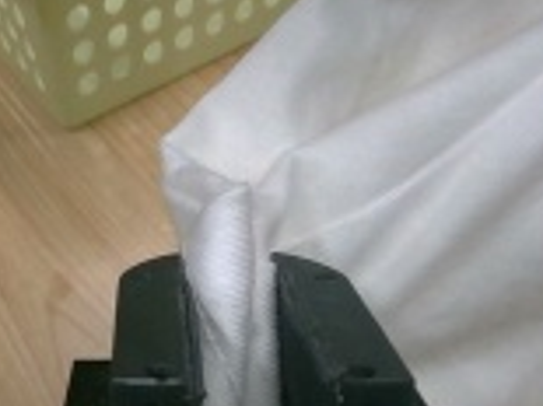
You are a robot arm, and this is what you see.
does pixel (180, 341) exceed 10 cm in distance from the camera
nope
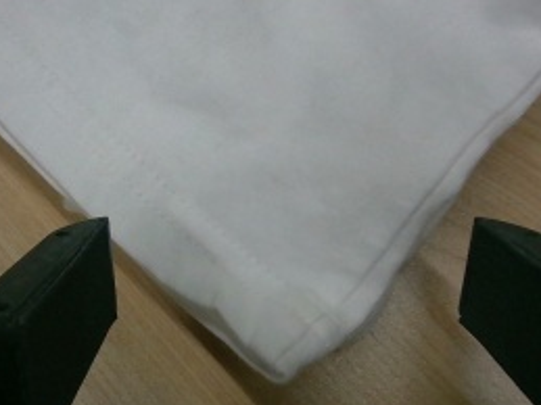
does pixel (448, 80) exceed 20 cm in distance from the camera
nope
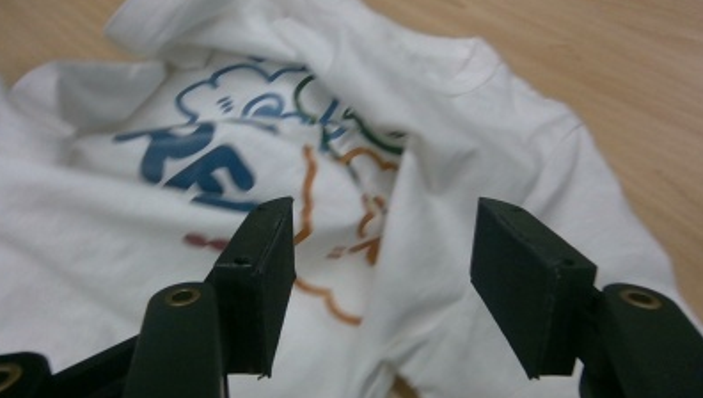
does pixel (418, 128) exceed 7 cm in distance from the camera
yep
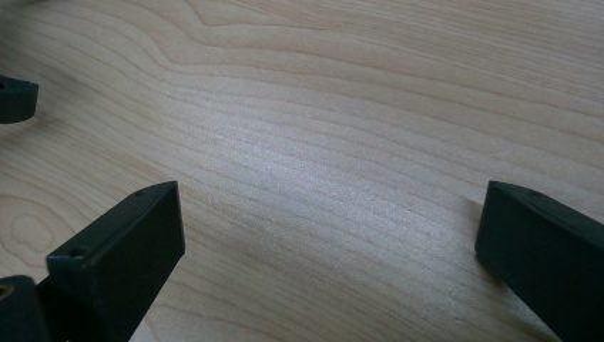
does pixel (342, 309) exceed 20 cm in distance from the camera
nope
